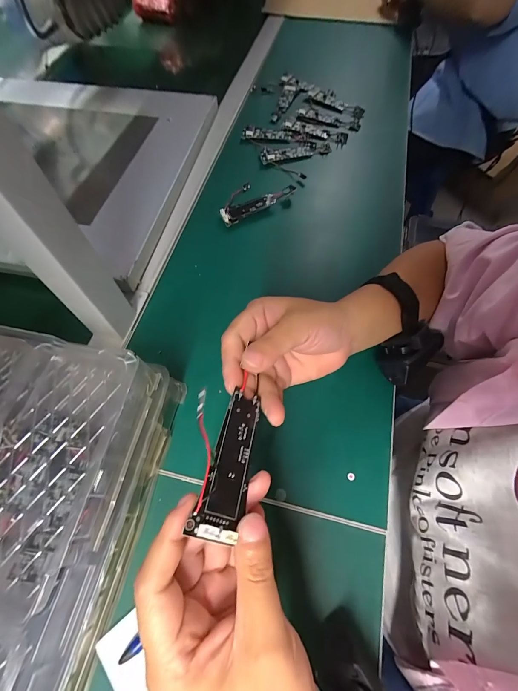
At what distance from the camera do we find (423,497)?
0.857 feet

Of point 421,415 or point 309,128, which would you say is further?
point 309,128

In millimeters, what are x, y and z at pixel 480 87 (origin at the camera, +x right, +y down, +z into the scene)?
(521, -606, 727)

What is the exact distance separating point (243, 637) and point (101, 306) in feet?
0.902

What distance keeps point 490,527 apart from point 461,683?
8.9 centimetres

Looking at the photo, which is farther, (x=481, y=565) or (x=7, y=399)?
(x=7, y=399)

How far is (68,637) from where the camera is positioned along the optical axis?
8.14 inches

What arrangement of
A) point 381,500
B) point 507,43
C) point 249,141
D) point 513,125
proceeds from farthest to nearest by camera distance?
point 513,125, point 507,43, point 249,141, point 381,500

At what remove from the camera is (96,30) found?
21.80 inches

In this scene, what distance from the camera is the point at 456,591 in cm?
21.4

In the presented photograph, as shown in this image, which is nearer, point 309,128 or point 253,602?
point 253,602

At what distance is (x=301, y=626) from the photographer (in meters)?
0.238

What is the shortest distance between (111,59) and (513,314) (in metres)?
1.112

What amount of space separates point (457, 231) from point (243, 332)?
27.5 cm

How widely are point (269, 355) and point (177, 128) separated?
1.783 ft

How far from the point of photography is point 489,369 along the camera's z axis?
0.238 m

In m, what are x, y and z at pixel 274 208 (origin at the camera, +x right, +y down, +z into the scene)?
(0.023, -0.197, 0.444)

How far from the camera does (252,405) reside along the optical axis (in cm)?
19.4

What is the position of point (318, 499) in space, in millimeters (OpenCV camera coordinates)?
(53, 137, 277)

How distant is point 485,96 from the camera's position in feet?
2.463

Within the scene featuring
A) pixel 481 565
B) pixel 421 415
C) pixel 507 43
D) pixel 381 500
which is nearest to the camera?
pixel 481 565

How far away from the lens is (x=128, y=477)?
242mm
